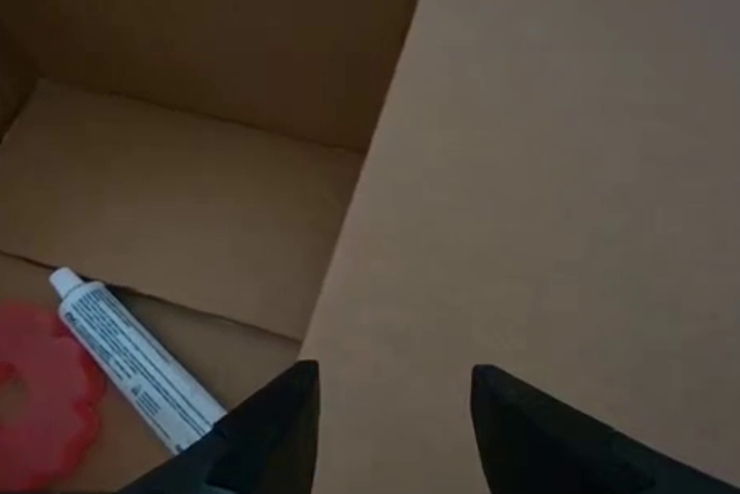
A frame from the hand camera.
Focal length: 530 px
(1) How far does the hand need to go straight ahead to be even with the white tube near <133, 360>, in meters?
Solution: Depth-wise, along the approach, the white tube near <133, 360> lies in front of the fingers by 0.189 m.
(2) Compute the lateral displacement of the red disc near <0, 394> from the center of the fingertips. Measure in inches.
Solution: To line the gripper up with the red disc near <0, 394>, it needs to move 9.0 in left.
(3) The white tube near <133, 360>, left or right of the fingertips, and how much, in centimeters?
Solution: Lining my fingers up with the white tube near <133, 360> takes a sideways move of 14.2 cm left.
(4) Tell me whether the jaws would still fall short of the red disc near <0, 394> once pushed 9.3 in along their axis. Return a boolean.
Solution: false
